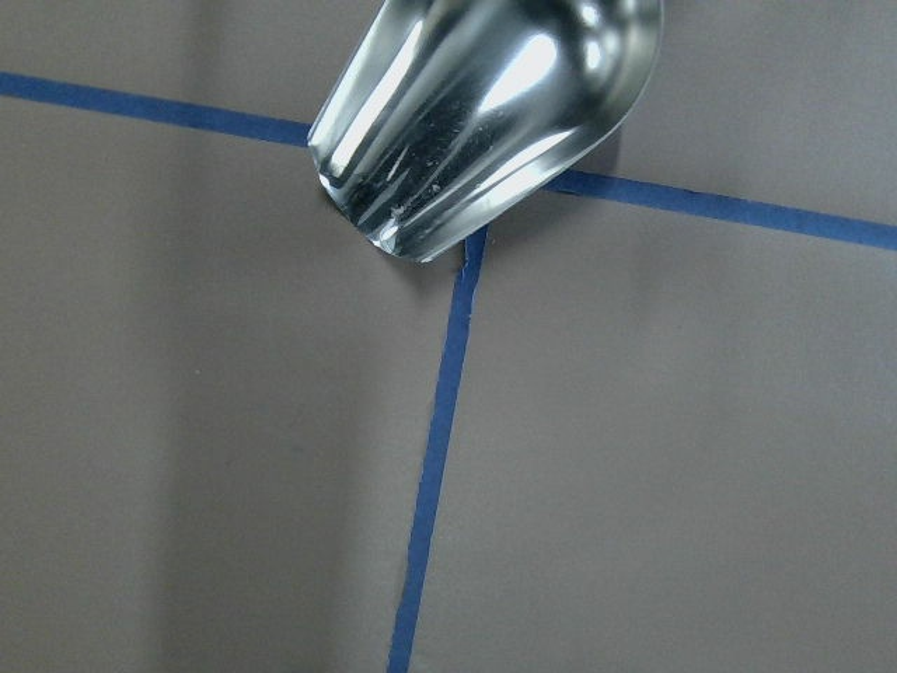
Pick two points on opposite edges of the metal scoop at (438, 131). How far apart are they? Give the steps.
True size ≈ 12.7 cm
Opposite edges: (310, 131), (614, 131)
Apparent size = 614 - 310 = 304 px
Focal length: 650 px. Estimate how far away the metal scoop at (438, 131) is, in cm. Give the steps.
Depth = focal length × true size / apparent size = 650 × 12.7 / 304 = 27.2 cm
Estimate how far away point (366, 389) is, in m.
0.298
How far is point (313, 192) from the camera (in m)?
0.288
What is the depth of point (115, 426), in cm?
30.2
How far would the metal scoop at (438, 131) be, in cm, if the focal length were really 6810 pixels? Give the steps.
Depth = focal length × true size / apparent size = 6810 × 12.7 / 304 = 284.5 cm
